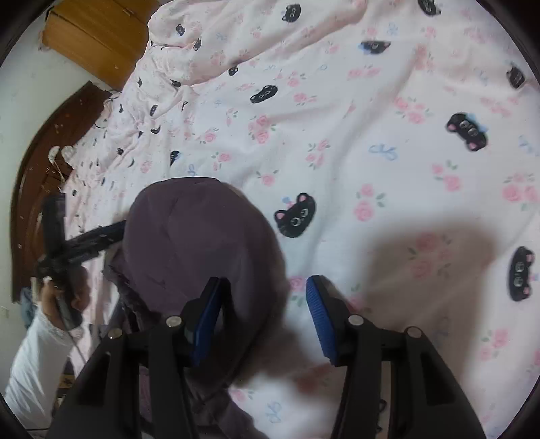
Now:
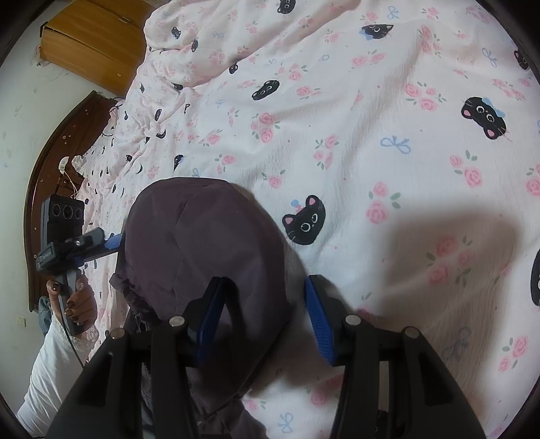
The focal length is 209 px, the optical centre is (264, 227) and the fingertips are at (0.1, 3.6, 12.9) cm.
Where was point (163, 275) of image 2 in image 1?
[155, 268]
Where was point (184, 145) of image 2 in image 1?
[180, 141]
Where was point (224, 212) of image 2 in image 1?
[217, 208]
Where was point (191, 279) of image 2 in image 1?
[181, 270]
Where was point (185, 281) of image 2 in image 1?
[174, 272]
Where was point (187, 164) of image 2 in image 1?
[183, 161]
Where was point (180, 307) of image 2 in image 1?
[170, 299]
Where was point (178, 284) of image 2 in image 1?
[168, 275]
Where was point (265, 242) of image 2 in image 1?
[256, 238]
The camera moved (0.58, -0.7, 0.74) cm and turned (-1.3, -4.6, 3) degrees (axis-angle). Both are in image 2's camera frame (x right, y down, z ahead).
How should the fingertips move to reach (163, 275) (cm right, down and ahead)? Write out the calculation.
Same point in image 1: (155, 268)
Lens distortion: too large to triangulate
Estimated depth ≈ 14.3 cm
Right of the camera ≈ -7.7 cm
Down from the camera ≈ 3.7 cm
Offset = (right, down, depth) - fingertips = (-7.7, 3.7, 14.3) - (0.1, 3.6, 12.9) = (-7.8, 0.1, 1.4) cm
If I closed now, would that point be between the fingertips? no
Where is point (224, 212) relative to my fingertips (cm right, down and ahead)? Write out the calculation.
Same point in image 1: (217, 208)
Lens distortion: small
With the camera's turn undone = (217, 208) rotated by (1.3, 4.6, -3) degrees = (233, 206)
Shift in x = 233 - 224 = 9 px, too small to triangulate
Estimated depth ≈ 12.1 cm
Right of the camera = (x - centre x) × depth / focal length = (224 - 264) × 12.1 / 209 = -2.3 cm
Down from the camera = (y - centre y) × depth / focal length = (212 - 227) × 12.1 / 209 = -0.9 cm
Offset = (right, down, depth) - fingertips = (-2.3, -0.9, 12.1) - (0.1, 3.6, 12.9) = (-2.4, -4.5, -0.8) cm
If I closed now, would that point be between the fingertips? no
